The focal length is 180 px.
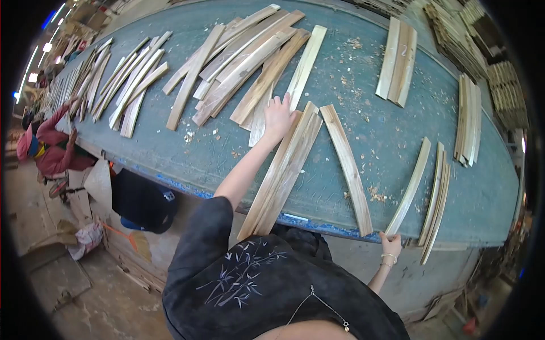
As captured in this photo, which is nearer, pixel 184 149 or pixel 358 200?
pixel 358 200

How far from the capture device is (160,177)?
57.6cm

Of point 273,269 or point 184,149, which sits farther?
point 184,149

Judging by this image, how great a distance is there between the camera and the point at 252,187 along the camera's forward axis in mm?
517

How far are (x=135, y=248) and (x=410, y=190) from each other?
2456 mm

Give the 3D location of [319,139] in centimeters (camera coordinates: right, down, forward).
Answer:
(14.1, -9.8, 51.0)

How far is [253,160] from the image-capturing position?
384 millimetres

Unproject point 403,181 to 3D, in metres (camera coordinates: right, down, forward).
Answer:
(0.465, 0.036, 0.489)

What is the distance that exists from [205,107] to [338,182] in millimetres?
478

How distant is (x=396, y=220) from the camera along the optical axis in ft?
1.43

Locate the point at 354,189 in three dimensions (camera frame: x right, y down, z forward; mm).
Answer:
(238, 53, 467)

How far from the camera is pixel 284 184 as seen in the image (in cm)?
46.2

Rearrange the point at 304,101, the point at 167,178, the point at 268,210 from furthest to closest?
1. the point at 167,178
2. the point at 304,101
3. the point at 268,210

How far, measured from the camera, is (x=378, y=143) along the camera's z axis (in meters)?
0.49

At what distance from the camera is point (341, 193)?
506 mm

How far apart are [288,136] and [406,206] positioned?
1.483 ft

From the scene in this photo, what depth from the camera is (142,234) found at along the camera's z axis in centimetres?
142.9

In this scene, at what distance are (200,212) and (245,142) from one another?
30.0cm

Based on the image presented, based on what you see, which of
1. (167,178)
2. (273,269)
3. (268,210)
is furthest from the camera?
(167,178)

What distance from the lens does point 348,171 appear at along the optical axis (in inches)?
18.57

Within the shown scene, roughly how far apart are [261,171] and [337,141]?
24.0 cm

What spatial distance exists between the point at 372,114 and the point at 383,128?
0.206 ft

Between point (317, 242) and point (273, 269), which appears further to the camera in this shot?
point (317, 242)
